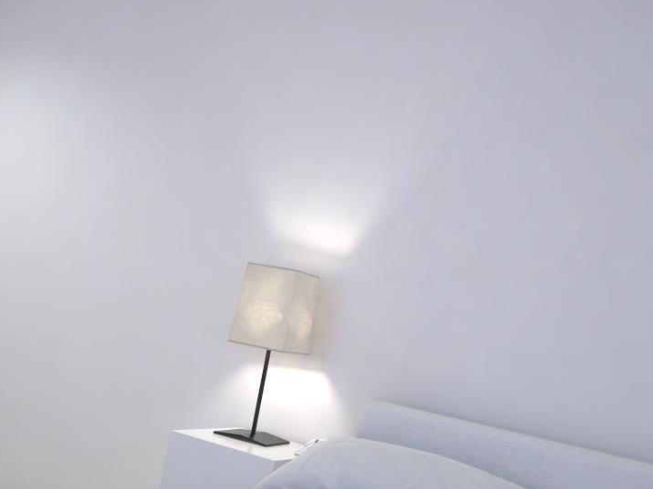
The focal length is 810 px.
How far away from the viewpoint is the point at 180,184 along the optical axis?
3.23 meters

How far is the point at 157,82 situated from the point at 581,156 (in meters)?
1.77

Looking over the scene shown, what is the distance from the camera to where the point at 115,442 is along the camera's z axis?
10.4ft

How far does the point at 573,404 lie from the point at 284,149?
4.53ft

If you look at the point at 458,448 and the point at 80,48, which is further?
the point at 80,48

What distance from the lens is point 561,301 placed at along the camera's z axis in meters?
2.45

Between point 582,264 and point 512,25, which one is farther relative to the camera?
point 512,25

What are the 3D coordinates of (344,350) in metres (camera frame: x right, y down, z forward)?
(0.06, 0.37, 2.76)

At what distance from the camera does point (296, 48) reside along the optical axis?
3081 millimetres

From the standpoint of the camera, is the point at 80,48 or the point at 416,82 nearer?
the point at 416,82

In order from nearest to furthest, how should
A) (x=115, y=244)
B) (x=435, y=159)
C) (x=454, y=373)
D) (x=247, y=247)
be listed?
(x=454, y=373), (x=435, y=159), (x=247, y=247), (x=115, y=244)

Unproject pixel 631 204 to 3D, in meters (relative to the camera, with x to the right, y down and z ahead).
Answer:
(0.90, -0.12, 2.40)

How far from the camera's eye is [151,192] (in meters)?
3.30

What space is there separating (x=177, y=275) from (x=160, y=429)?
0.60m

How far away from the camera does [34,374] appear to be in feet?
11.3

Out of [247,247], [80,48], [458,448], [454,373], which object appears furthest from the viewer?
[80,48]

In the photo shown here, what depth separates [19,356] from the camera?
11.5 feet

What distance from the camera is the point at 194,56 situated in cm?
332

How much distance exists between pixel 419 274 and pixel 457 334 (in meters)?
0.24

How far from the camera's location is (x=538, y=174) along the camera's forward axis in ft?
8.38

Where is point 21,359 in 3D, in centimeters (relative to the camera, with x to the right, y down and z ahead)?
(-133, 50, 349)

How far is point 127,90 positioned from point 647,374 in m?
2.35

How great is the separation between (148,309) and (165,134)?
72cm
